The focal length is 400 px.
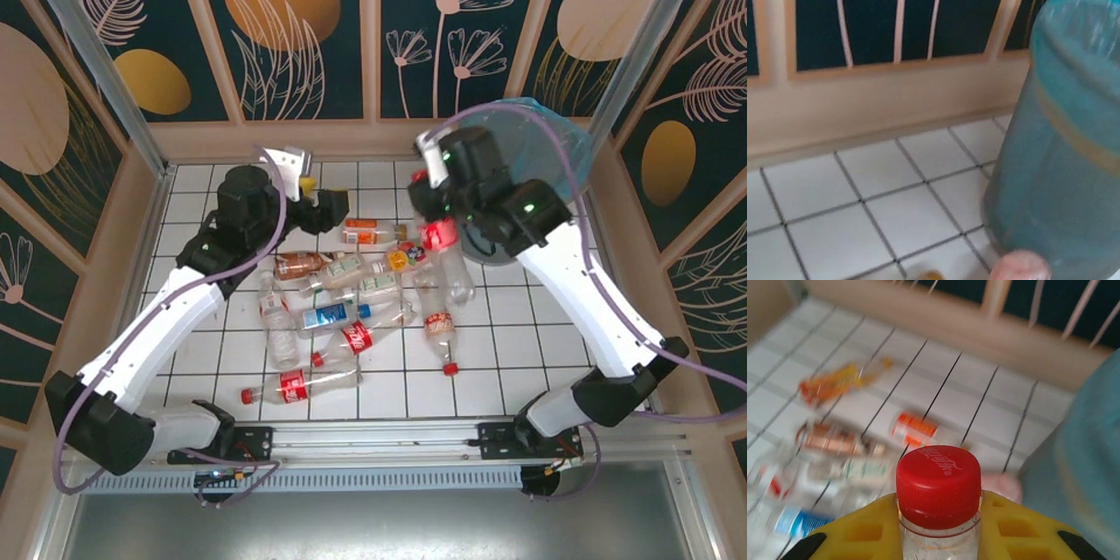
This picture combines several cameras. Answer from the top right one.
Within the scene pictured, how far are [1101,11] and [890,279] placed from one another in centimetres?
40.6

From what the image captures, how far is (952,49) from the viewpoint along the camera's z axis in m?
0.645

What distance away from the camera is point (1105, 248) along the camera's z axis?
0.425m

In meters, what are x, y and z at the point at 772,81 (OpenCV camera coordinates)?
(-0.199, -0.071, 0.524)

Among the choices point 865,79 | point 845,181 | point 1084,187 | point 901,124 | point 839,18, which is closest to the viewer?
point 1084,187

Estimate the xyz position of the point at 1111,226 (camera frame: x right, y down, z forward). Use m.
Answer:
(0.182, 0.088, 0.393)

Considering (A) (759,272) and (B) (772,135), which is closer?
(A) (759,272)

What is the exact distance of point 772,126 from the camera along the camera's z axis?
0.565 m

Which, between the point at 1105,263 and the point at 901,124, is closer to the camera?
the point at 1105,263

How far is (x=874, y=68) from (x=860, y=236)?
240 millimetres

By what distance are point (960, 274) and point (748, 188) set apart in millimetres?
284

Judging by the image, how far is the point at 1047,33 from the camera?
37.6 cm

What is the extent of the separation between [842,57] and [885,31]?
0.069 meters

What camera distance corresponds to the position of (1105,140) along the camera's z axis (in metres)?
0.324

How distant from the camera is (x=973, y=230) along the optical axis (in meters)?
0.539

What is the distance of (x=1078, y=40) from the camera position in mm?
476

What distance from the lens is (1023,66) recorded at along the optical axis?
76.5 cm

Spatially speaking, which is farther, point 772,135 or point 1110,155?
point 772,135

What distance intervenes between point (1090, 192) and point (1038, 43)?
5.93 inches

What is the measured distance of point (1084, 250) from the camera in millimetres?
432

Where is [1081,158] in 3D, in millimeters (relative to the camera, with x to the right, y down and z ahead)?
(136, 17, 360)

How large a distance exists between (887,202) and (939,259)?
4.26 inches

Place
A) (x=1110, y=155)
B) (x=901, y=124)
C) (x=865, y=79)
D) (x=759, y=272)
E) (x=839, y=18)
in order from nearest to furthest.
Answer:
1. (x=1110, y=155)
2. (x=759, y=272)
3. (x=839, y=18)
4. (x=865, y=79)
5. (x=901, y=124)
